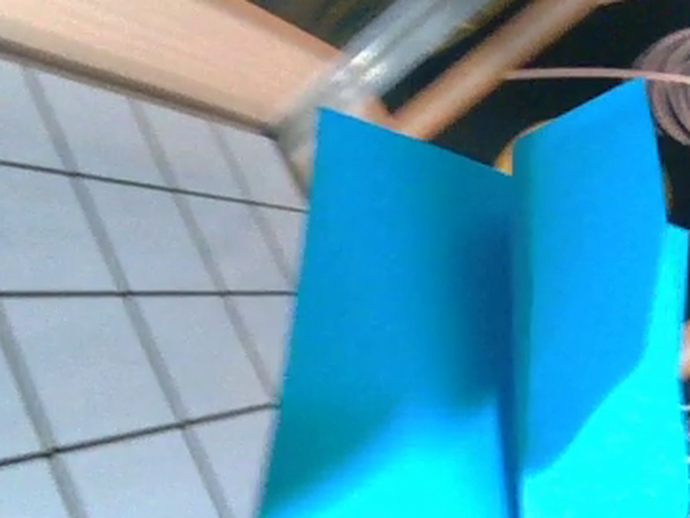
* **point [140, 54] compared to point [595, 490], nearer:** point [595, 490]
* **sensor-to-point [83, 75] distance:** 0.645 m
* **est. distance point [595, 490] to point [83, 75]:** 0.620 m
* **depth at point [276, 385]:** 0.601 m
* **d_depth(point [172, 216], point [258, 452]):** 0.085 m
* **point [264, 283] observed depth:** 0.672 m
